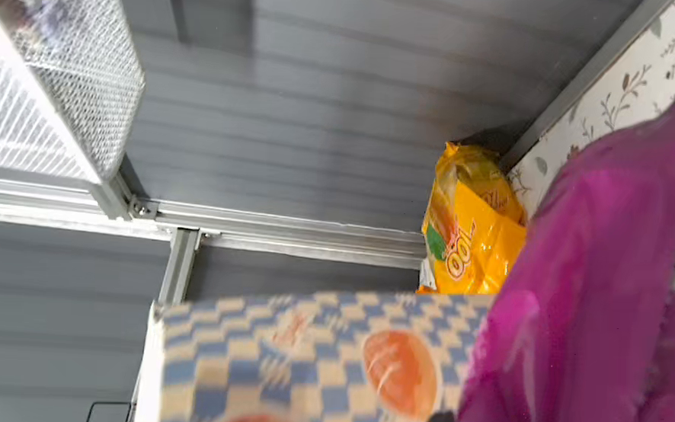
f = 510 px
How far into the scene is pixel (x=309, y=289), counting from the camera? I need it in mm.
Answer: 879mm
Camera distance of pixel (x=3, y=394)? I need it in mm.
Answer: 802mm
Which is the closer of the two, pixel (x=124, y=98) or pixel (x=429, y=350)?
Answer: pixel (x=429, y=350)
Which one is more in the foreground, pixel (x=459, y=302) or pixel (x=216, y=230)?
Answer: pixel (x=459, y=302)
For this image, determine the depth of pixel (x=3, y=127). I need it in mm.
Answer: 365mm
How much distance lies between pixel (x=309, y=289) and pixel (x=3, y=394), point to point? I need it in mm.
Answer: 389mm
